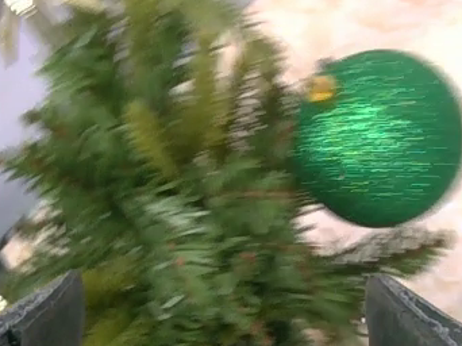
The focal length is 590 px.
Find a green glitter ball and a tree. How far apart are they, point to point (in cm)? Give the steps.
Green glitter ball: at (384, 125), depth ≈ 22.4 cm
Tree: at (153, 153), depth ≈ 22.2 cm
Offset in the image plane ≈ 8.9 cm
Depth offset = 22.4 - 22.2 = 0.2 cm
Straight-line distance = sqrt(offset in the image plane^2 + depth offset^2) = sqrt(8.9^2 + 0.2^2) = 8.9 cm
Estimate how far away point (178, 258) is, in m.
0.24
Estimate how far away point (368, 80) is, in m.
0.23
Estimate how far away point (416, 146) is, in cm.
22.5
